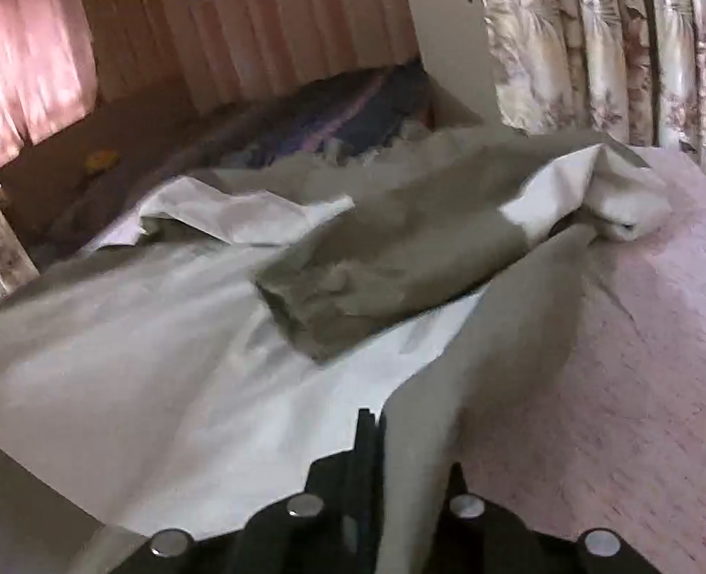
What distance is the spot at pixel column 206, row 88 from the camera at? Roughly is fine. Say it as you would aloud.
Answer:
Three hundred fifty-one centimetres
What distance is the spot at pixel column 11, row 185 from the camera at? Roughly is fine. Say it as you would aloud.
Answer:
Two hundred seven centimetres
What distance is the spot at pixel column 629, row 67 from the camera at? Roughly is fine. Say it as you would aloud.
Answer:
Forty-six centimetres
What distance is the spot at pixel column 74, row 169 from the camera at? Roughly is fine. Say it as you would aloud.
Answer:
Two hundred fifty-two centimetres
